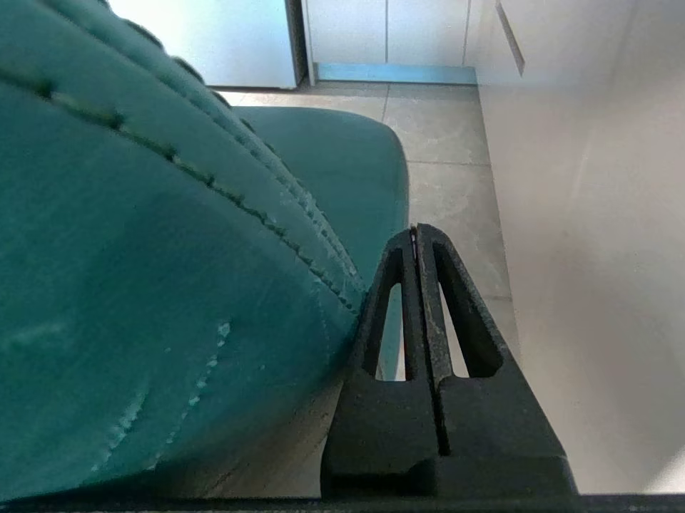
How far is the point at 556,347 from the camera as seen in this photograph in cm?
61.9

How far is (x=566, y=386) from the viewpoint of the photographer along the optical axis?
0.565 metres

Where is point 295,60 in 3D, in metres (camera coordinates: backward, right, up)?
(-1.936, -0.194, 0.818)

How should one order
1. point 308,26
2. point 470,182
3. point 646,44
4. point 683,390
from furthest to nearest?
point 308,26
point 470,182
point 646,44
point 683,390

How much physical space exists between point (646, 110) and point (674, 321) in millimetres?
191

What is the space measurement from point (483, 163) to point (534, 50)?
66.6 cm

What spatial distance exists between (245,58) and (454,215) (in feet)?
3.958

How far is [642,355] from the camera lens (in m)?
0.370

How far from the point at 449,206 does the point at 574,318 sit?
2.718 feet

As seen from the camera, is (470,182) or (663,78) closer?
(663,78)

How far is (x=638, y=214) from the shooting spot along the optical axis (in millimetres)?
390

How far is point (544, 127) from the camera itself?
0.750 metres

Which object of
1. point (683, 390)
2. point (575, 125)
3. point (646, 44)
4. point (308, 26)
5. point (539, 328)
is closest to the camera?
point (683, 390)

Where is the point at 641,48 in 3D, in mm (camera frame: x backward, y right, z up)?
(-403, 276, 192)

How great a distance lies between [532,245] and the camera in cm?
80.4

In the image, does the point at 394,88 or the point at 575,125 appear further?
the point at 394,88

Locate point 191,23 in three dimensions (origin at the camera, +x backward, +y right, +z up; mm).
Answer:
(-1901, -603, 937)

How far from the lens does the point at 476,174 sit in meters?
1.447

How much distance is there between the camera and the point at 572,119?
59.3cm

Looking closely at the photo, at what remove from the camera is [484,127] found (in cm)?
165.3

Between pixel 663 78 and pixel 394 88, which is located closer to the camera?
pixel 663 78

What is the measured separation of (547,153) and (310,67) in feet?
4.990

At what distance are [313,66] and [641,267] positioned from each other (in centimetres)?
187.5
